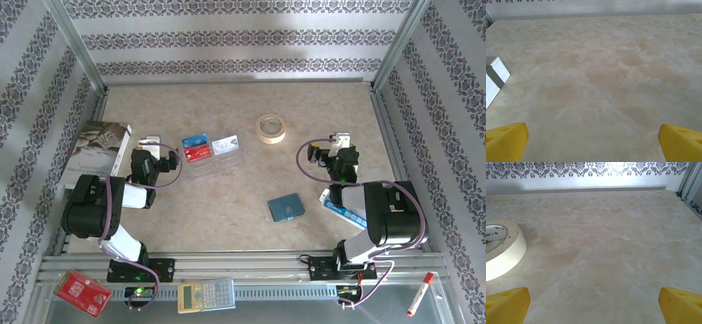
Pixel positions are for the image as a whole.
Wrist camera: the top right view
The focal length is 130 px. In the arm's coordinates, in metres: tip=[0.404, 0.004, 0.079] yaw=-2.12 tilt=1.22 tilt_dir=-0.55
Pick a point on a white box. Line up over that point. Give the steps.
White box: pixel (494, 76)
Going straight down, the gripper lands at: (592, 157)
Offset right in the image ≈ -0.144 m
Offset up in the image ≈ 0.097 m
Image right, in the arm's axes = (cos(yaw), sin(yaw)) = (cos(-2.12), sin(-2.12)) = (-0.522, -0.853)
Image up, in the arm's axes = (-sin(yaw), cos(yaw)) = (0.853, -0.522)
Move = offset right × image right + offset up × image up = -0.144 × (-0.522, -0.853) + 0.097 × (0.853, -0.522) = (0.158, 0.072) m
Target = tip + move = (0.404, 0.004) + (0.158, 0.072) = (0.562, 0.076) m
Distance to move = √(0.158² + 0.072²) = 0.174 m
Already lined up (within 0.02 m)? 0.174 ≥ 0.02, so no
